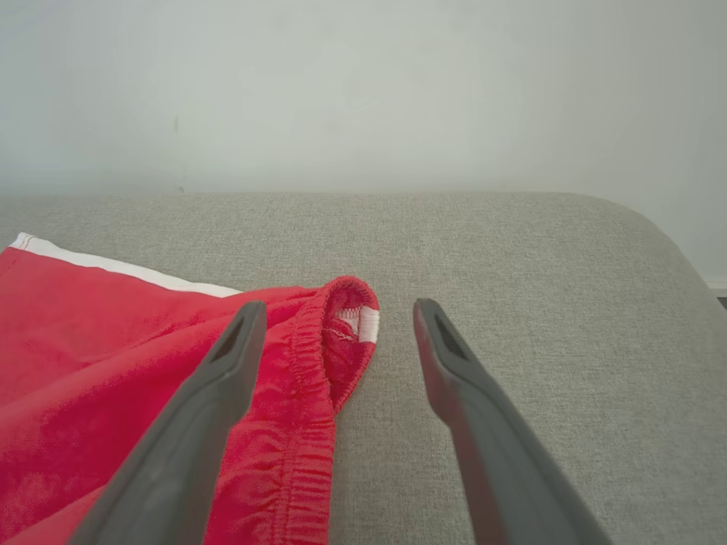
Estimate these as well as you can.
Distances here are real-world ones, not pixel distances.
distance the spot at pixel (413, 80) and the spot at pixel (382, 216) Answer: 0.167 m.
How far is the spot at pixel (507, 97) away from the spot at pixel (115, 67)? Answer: 0.402 m.
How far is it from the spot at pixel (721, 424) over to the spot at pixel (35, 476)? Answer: 0.339 m.
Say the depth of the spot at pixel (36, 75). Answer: 0.386 m.
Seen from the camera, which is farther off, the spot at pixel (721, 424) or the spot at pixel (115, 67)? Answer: The spot at pixel (115, 67).
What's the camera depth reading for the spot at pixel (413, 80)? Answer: 0.381 m.
